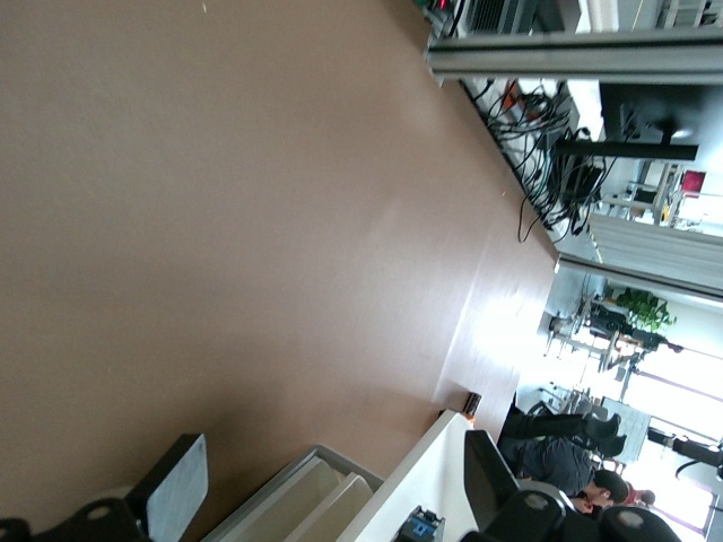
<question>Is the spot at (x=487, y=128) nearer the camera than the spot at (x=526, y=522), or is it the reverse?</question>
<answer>the spot at (x=526, y=522)</answer>
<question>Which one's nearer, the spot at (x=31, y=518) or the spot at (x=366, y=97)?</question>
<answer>the spot at (x=31, y=518)</answer>
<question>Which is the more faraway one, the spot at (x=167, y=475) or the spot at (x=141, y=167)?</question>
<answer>the spot at (x=141, y=167)</answer>
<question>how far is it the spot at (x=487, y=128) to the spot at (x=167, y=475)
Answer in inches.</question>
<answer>32.1 in</answer>
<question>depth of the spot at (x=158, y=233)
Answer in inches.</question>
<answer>14.3 in</answer>
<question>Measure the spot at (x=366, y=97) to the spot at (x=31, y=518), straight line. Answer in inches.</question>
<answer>20.3 in</answer>
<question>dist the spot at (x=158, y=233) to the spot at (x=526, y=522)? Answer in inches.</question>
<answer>13.8 in</answer>
